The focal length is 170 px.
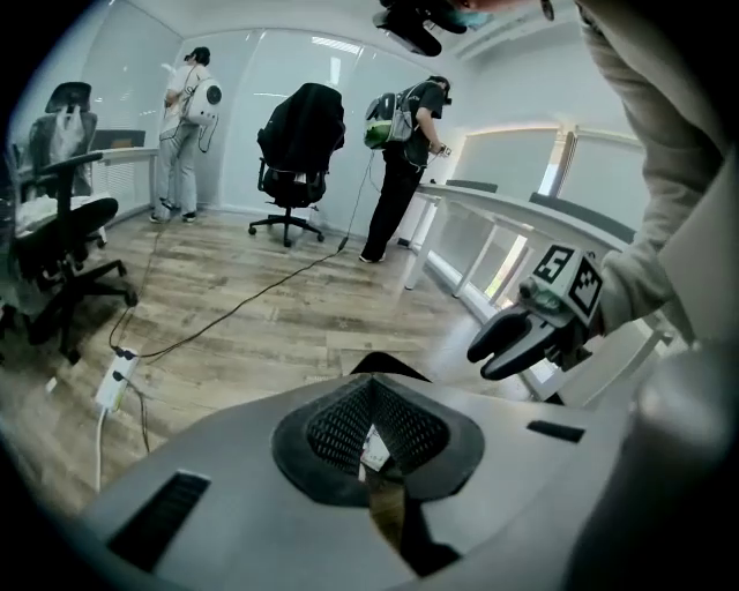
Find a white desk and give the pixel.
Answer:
[507, 219]

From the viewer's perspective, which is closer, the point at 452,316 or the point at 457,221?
the point at 452,316

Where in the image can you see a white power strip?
(116, 380)

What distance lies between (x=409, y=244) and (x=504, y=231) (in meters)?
1.373

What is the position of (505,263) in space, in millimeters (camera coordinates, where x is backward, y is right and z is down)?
(-1315, 1189, -255)

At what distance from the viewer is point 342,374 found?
0.582 metres

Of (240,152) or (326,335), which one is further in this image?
(240,152)

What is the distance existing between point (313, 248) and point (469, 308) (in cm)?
143.8

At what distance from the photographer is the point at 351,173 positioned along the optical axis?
186.0cm

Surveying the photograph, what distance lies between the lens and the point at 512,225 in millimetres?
952

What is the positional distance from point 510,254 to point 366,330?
1.409m

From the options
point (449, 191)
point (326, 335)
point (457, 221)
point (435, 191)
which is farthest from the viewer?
point (457, 221)

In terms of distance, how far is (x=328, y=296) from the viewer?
3.100 ft

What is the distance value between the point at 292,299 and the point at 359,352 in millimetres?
421

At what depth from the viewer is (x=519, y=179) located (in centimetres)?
109.4

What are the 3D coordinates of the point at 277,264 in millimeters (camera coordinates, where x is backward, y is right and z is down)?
(-1043, -601, -178)

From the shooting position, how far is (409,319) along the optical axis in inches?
39.49

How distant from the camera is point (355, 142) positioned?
1.660 metres

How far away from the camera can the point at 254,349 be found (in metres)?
0.536
